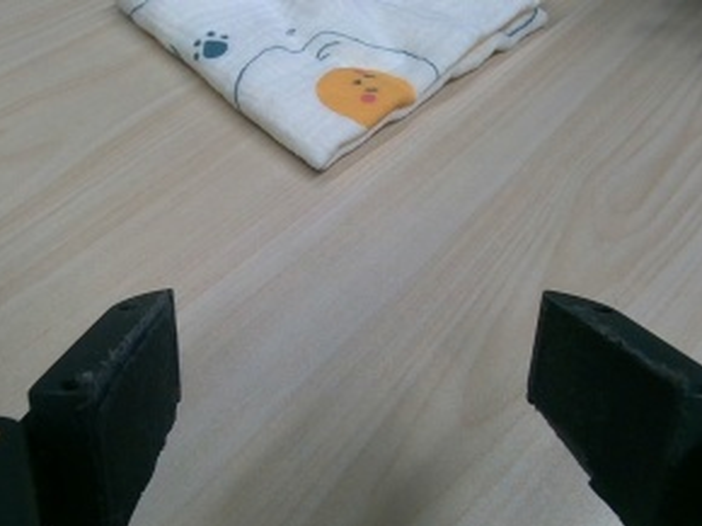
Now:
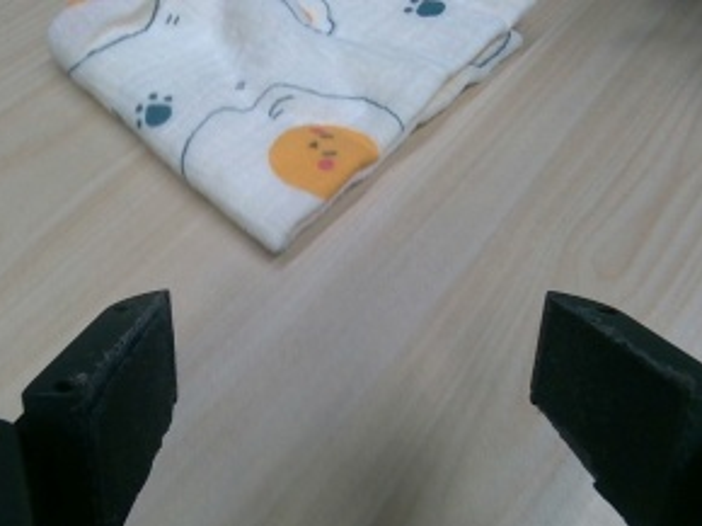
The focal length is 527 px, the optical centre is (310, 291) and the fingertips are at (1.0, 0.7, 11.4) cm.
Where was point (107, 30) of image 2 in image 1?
out of view
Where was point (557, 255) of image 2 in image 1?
[576, 191]
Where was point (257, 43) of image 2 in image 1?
out of view
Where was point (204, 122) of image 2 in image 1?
[258, 56]
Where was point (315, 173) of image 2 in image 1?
[359, 104]
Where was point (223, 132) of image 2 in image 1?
[275, 65]
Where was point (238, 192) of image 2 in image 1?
[287, 114]
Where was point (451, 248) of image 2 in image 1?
[479, 179]
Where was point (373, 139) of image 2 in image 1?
[411, 84]
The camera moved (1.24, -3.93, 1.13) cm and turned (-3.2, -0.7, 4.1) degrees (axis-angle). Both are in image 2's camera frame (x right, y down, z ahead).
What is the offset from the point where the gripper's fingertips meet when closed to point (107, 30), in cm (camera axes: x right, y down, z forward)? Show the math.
Match in image 1: out of view, so can't triangulate
Depth by eye ≈ 20.7 cm
Right of the camera = (x - centre x) * depth / focal length = (107 - 310) * 20.7 / 527 = -8.0 cm
Down from the camera = (y - centre y) * depth / focal length = (30 - 291) * 20.7 / 527 = -10.3 cm
From the fingertips = (right, down, depth) - fingertips = (-8.0, -10.3, 20.7) - (1.0, 0.7, 11.4) = (-9.0, -11.0, 9.3) cm
Would the fingertips close on that exact spot? no
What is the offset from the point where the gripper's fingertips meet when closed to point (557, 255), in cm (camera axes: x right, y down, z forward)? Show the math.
Match in image 1: (576, 191)
Lens distortion: small
With the camera's turn undone = (576, 191) rotated by (3.2, 0.7, -4.1) degrees = (579, 140)
Parallax in y = 140 - 255 = -115 px
Pixels from centre = 140 - 291 = -151 px
Depth = (focal length * move down - pixels from centre * move ahead) / parallax = (527 * (-3.93) - (-151) * 1.13) / (-115) = (-2071.11 - (-170.63)) / (-115) = -1900.48 / (-115) = 16.5 cm
Right of the camera = (x - centre x) * depth / focal length = (557 - 310) * 16.5 / 527 = 7.7 cm
Down from the camera = (y - centre y) * depth / focal length = (255 - 291) * 16.5 / 527 = -1.1 cm
From the fingertips = (right, down, depth) - fingertips = (7.7, -1.1, 16.5) - (1.0, 0.7, 11.4) = (6.7, -1.8, 5.1) cm
Would the fingertips close on that exact spot? no
